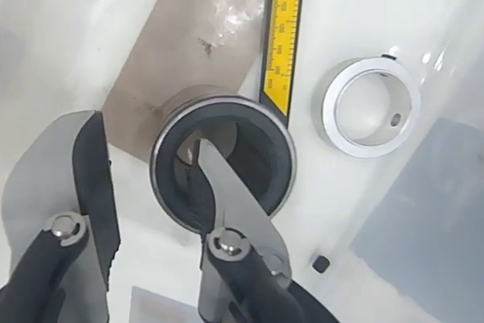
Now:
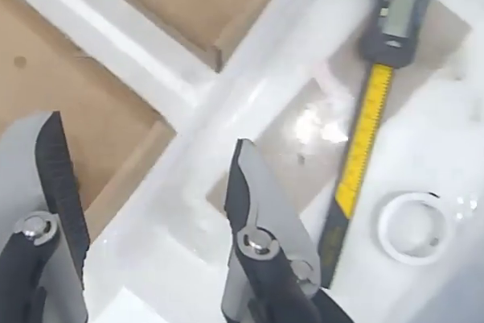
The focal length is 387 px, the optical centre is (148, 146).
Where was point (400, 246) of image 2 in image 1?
[353, 135]
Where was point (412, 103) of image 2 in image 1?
out of view
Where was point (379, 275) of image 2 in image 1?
[330, 178]
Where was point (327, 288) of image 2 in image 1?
[268, 211]
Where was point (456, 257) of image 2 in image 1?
[424, 134]
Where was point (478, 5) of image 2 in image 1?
out of view
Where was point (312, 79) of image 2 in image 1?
out of view
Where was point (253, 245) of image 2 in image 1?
on the gripper
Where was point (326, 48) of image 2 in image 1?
out of view
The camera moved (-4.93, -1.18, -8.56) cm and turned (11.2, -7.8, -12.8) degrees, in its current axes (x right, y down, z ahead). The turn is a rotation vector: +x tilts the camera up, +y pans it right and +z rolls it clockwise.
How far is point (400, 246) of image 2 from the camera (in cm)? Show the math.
Match in image 1: (353, 135)
Lens distortion: too large to triangulate
Estimated depth ≈ 26.1 cm
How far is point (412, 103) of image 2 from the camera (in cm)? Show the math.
Match in image 1: out of view, so can't triangulate
Estimated depth ≈ 26.2 cm
